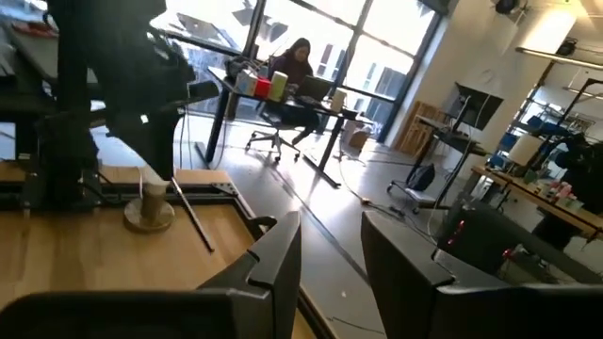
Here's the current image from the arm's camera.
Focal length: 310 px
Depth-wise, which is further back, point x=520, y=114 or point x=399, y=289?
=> Point x=520, y=114.
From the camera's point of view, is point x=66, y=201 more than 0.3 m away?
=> Yes.
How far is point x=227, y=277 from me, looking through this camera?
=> Roughly 0.06 m.
